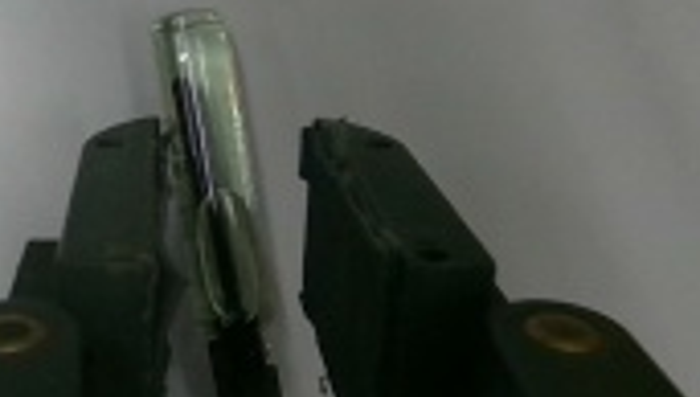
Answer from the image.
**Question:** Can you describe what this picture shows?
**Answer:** A dark two-jawed gripper is open over a plain greyish surface, with a slim, shiny, partly see-through object with a dark lower end between its jaws.

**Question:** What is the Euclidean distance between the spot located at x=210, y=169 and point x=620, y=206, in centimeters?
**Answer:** Estimated: 6.9 cm.

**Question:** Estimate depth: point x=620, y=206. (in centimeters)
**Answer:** That's 13.8 cm.

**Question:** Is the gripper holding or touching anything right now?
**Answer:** The jaws are open around a slim, shiny object near the left jaw, but it isn't clear whether they touch it.

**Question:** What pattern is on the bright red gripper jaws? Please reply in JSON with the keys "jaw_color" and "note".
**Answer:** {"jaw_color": "black or very dark", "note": "The jaws are not bright red, and no printed pattern is visible on them."}

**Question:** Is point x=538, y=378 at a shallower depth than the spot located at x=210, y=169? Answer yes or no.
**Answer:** yes

